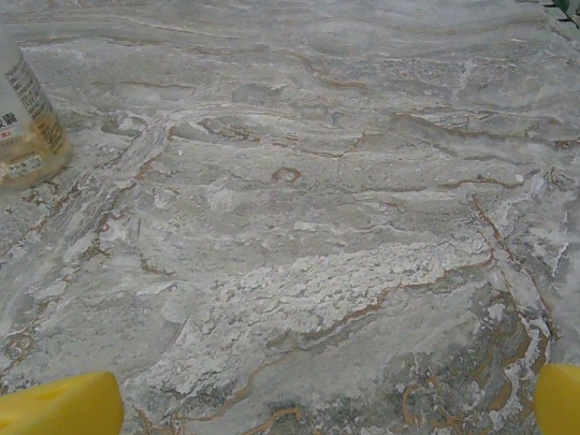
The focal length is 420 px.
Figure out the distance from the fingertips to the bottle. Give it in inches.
7.5
